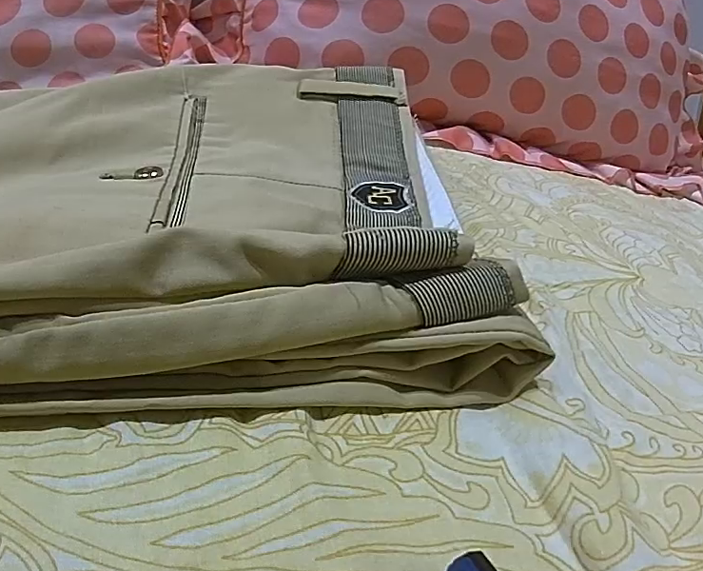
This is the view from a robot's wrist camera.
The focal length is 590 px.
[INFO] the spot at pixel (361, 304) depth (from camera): 15 cm
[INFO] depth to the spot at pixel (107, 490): 12 cm
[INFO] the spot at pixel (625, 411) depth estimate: 17 cm
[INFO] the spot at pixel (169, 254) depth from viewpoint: 15 cm
